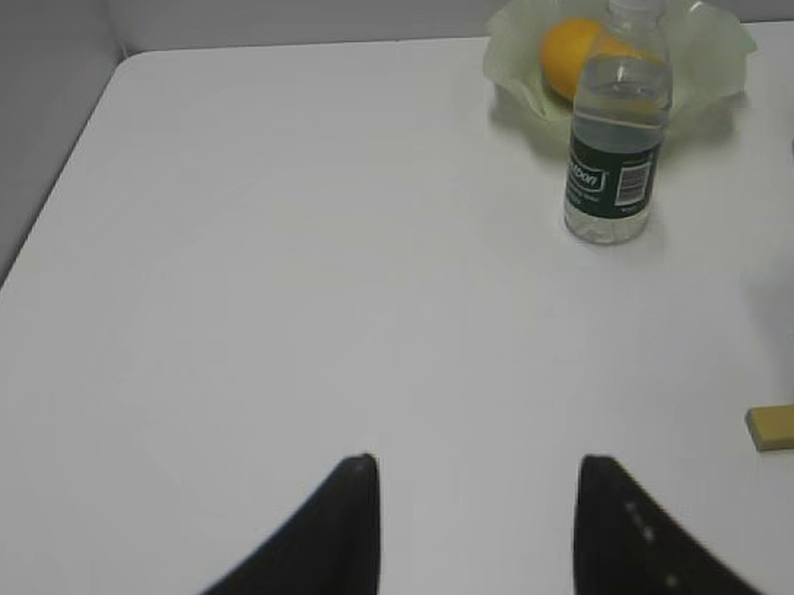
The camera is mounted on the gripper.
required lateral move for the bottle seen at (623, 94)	Right.
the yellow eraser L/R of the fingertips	Right.
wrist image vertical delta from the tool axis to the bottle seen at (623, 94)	0.046 m up.
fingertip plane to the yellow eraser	0.239 m.
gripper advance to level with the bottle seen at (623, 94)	0.339 m.
